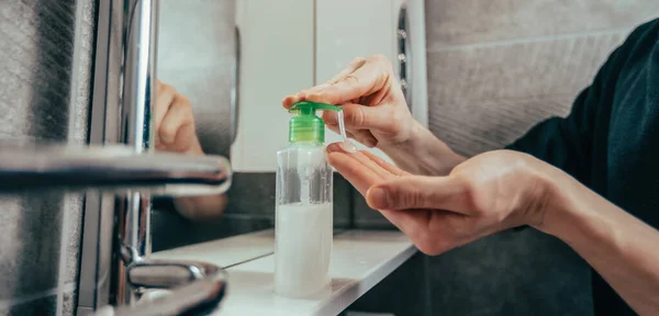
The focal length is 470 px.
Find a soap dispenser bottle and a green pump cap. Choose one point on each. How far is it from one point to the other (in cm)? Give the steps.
Soap dispenser bottle: at (303, 206), depth: about 35.3 cm
Green pump cap: at (309, 122), depth: about 36.0 cm
Difference in the image plane: about 6.3 cm
Depth difference = 36.0 - 35.3 = 0.7 cm
Distance = sqrt(difference in the image plane^2 + depth difference^2) = sqrt(6.3^2 + 0.7^2) = 6.3 cm
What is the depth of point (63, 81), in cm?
31.8
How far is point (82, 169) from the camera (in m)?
0.152
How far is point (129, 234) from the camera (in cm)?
30.0
